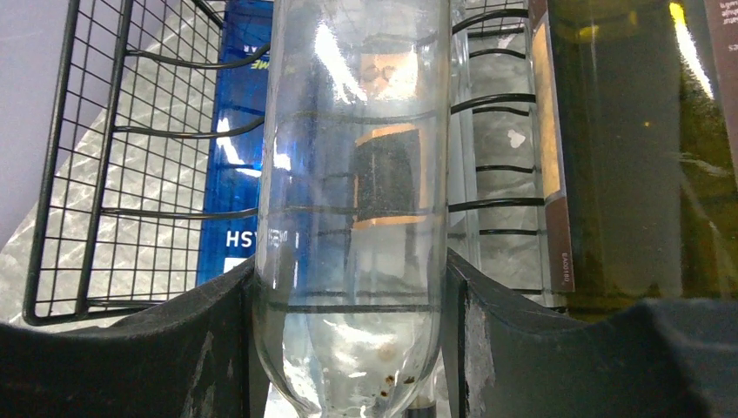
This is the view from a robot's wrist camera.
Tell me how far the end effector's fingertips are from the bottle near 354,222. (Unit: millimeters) Approx. 44 millimeters
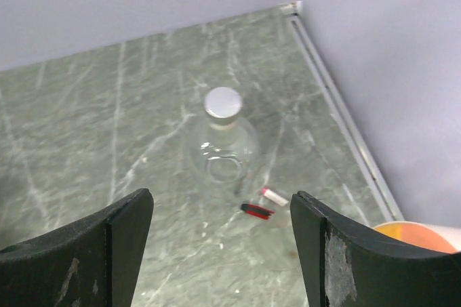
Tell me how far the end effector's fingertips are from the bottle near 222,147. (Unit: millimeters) Approx. 177 millimeters
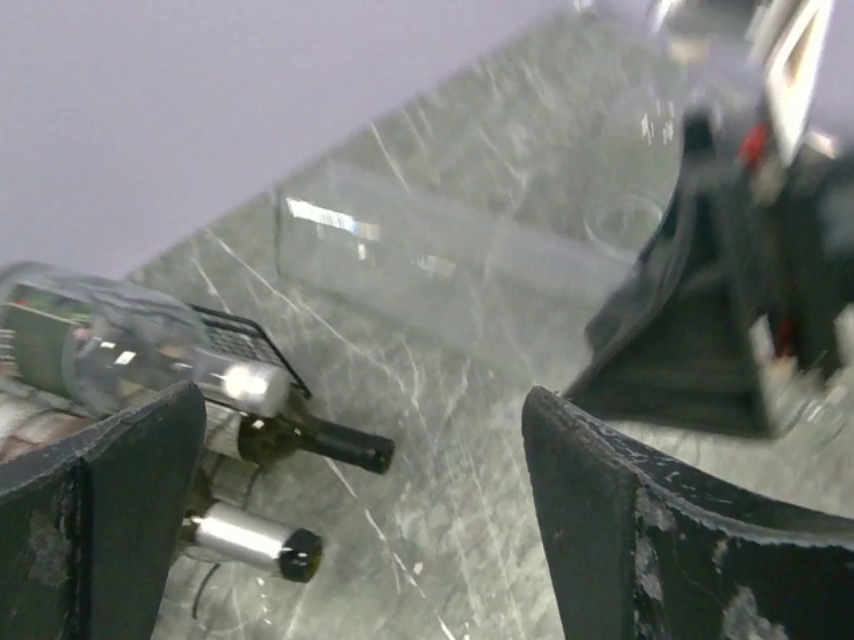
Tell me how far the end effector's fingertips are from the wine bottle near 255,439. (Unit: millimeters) Approx. 335 millimeters
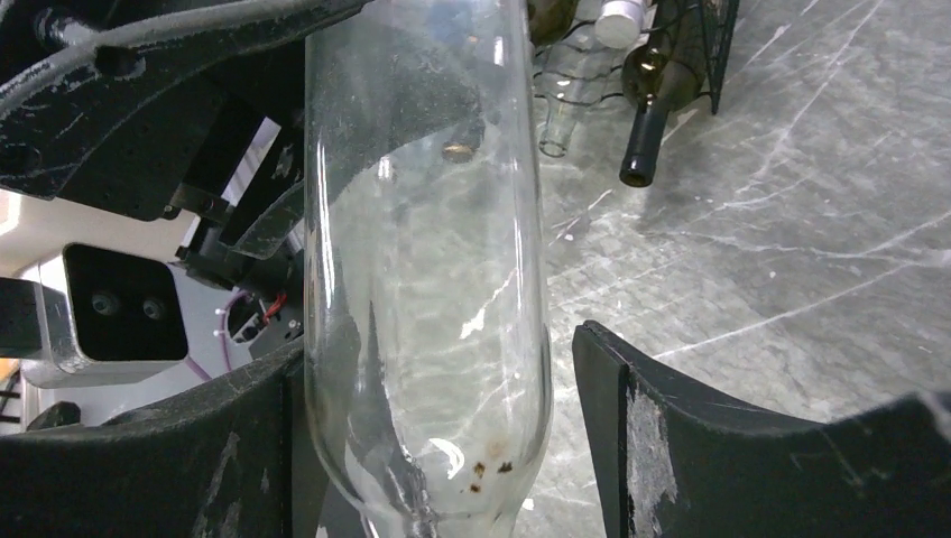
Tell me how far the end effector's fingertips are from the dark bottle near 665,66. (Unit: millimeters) Approx. 374 millimeters
